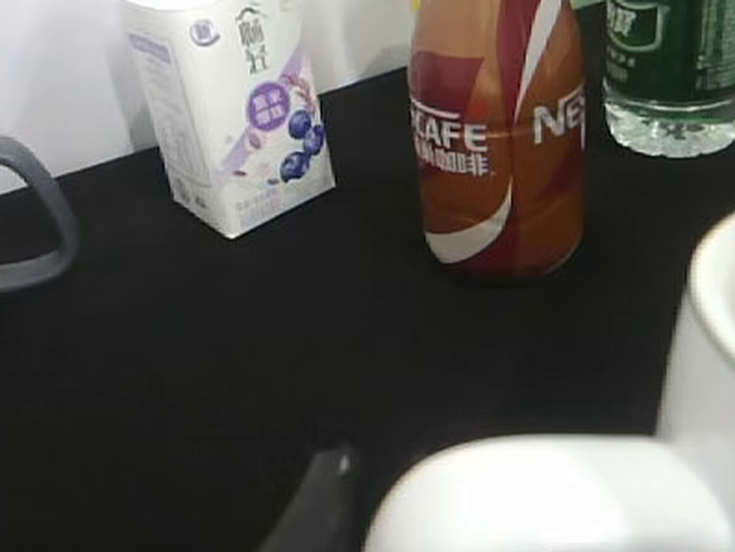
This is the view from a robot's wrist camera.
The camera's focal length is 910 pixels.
Relative to the camera, the surface at (613, 489) sits at a depth of 7.4 cm.
Relative to the camera, the Nescafe bottle at (495, 84) sits at a depth of 27.6 cm.
Relative to the camera, the white milk carton at (234, 67) sits at a depth of 33.7 cm.
Relative to the camera, the green soda bottle at (689, 12) sits at a depth of 34.2 cm.
Relative to the camera, the surface at (537, 497) sits at a depth of 7.4 cm.
Relative to the camera, the surface at (124, 54) sits at a depth of 42.0 cm.
